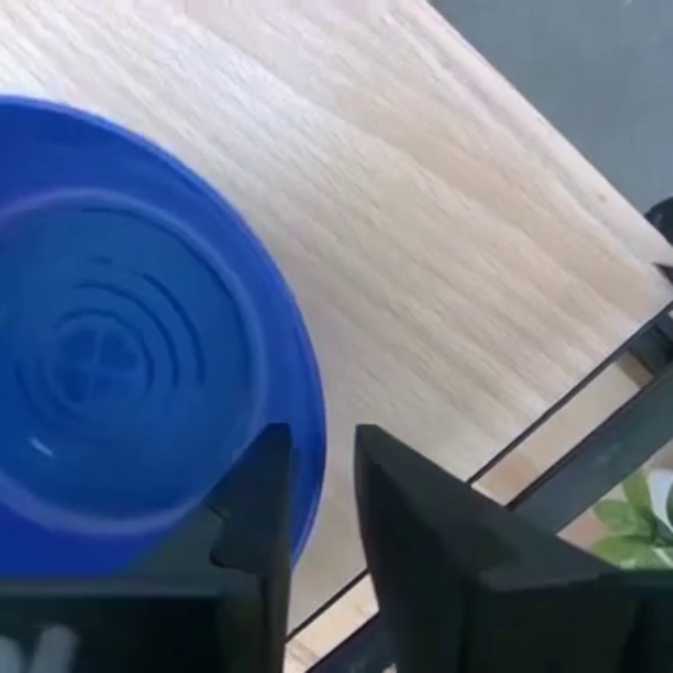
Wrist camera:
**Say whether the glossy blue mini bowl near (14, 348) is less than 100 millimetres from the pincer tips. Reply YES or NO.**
YES

